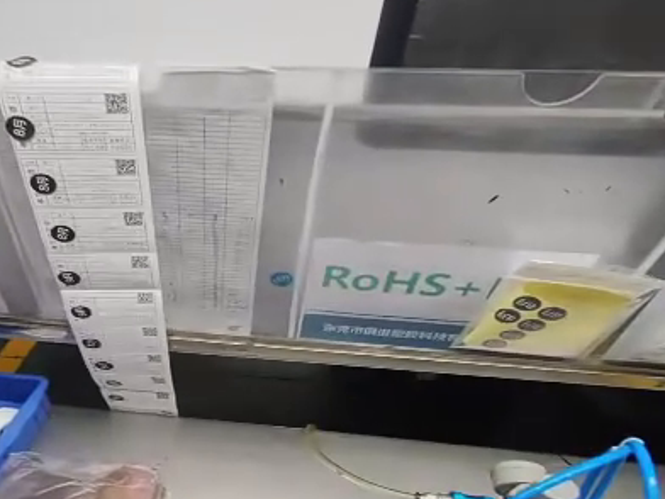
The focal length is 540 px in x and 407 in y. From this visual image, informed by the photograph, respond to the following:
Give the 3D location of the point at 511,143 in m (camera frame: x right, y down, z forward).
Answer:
(0.106, -0.081, 0.407)

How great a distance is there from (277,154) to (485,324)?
258 millimetres

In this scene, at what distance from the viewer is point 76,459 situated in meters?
0.49

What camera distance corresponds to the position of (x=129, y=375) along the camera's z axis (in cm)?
53.8

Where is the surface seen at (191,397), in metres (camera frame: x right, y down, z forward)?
(-0.466, 0.654, 1.690)

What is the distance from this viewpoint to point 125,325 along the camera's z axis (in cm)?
48.6

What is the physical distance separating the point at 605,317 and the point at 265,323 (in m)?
0.28

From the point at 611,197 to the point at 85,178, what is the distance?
0.37m

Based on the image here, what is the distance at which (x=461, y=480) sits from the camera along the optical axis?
0.57 metres

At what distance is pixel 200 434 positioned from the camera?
0.62 metres

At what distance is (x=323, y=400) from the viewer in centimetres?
163.0

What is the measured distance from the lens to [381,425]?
1599 mm

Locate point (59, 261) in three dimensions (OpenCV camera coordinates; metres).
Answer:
(-0.229, 0.008, 0.431)

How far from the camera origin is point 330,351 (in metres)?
0.51

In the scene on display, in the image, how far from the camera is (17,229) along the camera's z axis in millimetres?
439
